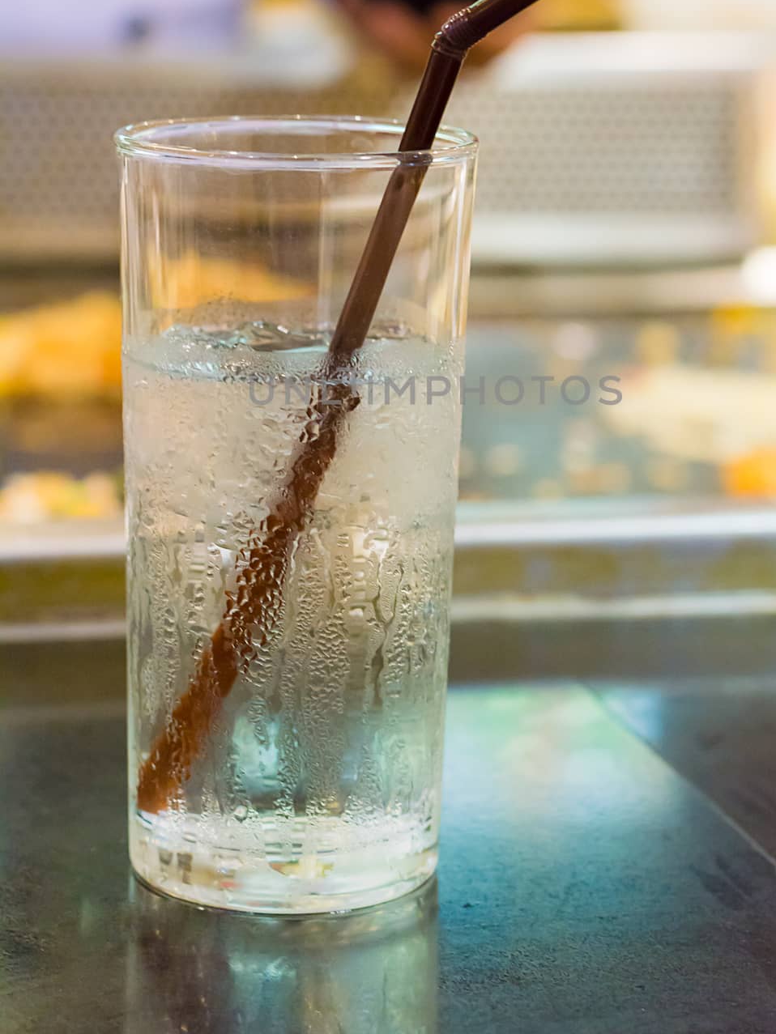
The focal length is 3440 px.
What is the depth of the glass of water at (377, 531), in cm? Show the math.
Opposite edges: (292, 120), (292, 917)
Actual span ≈ 15.0 cm
Span in pixels = 917 - 120 = 797 px
Depth = focal length · actual span / span in pixels = 3440 · 15.0 / 797 = 64.7 cm
